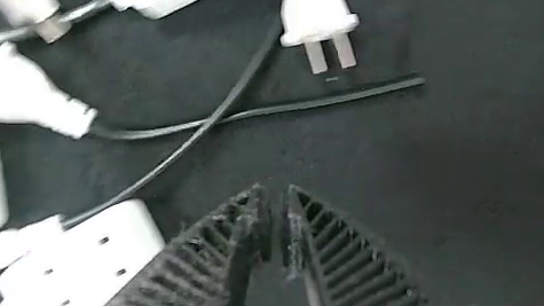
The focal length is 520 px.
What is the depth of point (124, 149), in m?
0.20
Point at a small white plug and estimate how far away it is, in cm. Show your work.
Location: (315, 13)
Edges: (282, 6), (346, 3)
Size in the image = √((346 − 282)² + (6 − 3)²) = 64 px
Physical size ≈ 2.4 cm
Distance from the camera = focal length × physical size / size in the image = 520 × 2.4 / 64 = 19.5 cm
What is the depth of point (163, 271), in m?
0.10
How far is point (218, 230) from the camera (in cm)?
11.4
